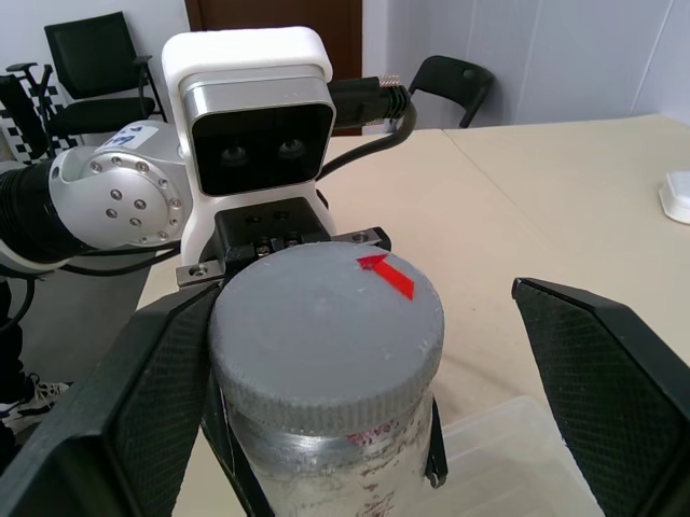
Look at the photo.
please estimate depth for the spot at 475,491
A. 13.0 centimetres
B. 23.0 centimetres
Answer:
B
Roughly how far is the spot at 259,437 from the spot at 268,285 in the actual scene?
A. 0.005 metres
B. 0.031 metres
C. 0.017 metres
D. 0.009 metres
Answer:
B
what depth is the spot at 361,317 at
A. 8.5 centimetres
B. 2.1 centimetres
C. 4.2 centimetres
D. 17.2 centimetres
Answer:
A
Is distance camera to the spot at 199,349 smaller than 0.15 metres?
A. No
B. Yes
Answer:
B
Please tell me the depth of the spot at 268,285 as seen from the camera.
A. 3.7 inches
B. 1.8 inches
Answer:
A
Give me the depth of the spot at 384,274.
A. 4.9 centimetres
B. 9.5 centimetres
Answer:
B
